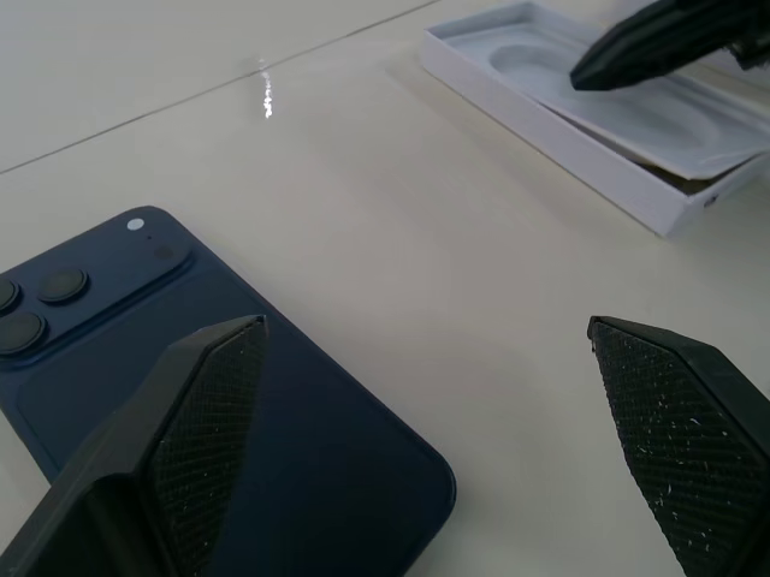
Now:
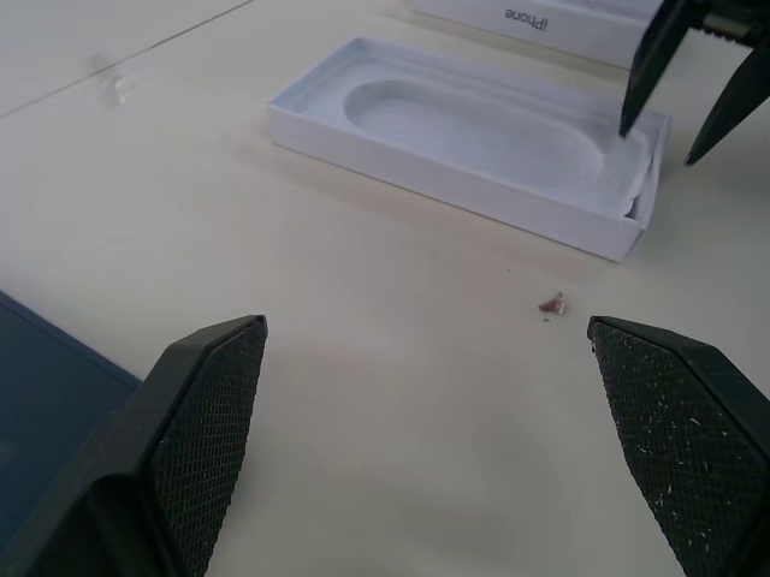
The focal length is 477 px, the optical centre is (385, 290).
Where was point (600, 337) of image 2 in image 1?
on the gripper
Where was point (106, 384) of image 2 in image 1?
[316, 373]
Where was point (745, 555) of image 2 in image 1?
on the gripper
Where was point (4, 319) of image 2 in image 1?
[222, 288]
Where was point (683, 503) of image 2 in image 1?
on the gripper
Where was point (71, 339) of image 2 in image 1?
[281, 320]
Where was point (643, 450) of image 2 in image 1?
on the gripper
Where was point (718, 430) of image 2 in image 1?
on the gripper
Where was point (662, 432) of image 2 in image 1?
on the gripper
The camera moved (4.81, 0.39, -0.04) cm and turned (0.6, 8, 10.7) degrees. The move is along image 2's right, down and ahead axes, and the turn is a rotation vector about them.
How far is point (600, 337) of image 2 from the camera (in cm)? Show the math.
In image 1: it moves with the camera, so can't triangulate
Depth by eye ≈ 9.9 cm
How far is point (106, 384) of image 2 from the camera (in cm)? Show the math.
In image 1: (316, 373)
Lens distortion: small
Without the rotation = (316, 373) rotated by (-0.6, -8, -10.7) degrees = (264, 399)
Shift in x = 264 − 106 = 158 px
Pixels from centre = 264 − 385 = -121 px
Depth = (focal length × move right − pixels from centre × move ahead) / shift = (477 × 4.81 − (-121) × (-0.04)) / 158 = (2294.37 − 4.84) / 158 = 2289.53 / 158 = 14.5 cm
